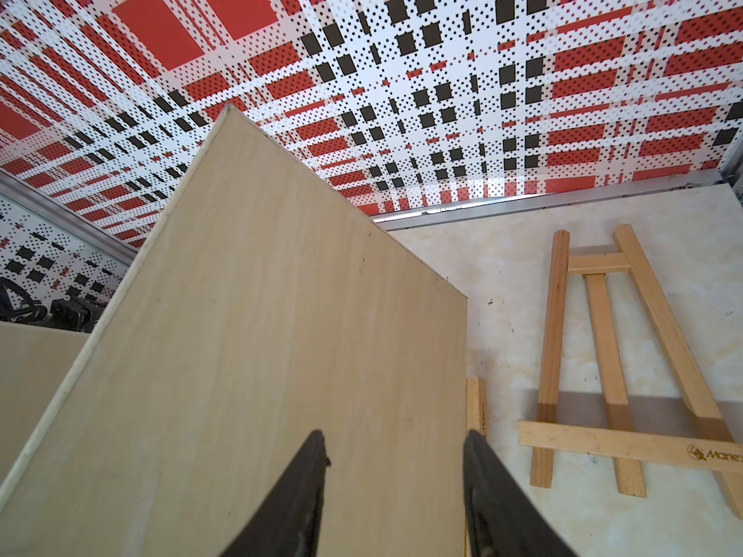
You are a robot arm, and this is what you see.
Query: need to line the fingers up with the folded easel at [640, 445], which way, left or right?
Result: Right.
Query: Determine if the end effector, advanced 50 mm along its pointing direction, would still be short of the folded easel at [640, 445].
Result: Yes.
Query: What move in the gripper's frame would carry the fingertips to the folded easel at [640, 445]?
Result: Right 216 mm / down 156 mm / forward 119 mm.
